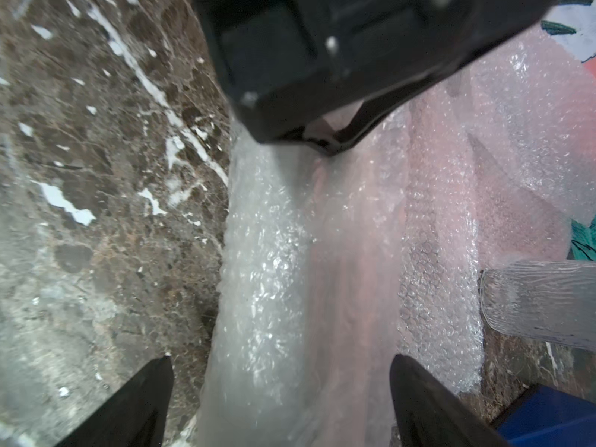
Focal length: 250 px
Input: please estimate depth for pixel (x=95, y=42)
Report lengths in centimetres. Just the number.
Output: 14.7
Input: Need the closer of pixel (x=150, y=240) and pixel (x=536, y=124) to the camera.
Output: pixel (x=150, y=240)
Input: Can you tell me which is farther away, pixel (x=406, y=399) or pixel (x=51, y=19)?
Output: pixel (x=51, y=19)
Input: Tell me the distance from the viewpoint to pixel (x=149, y=149). Report lengths in centimetres. Just the number.
Output: 15.6
Input: What's the camera's distance to pixel (x=101, y=56)? Report lengths in centimetres. Just the number.
Output: 14.8
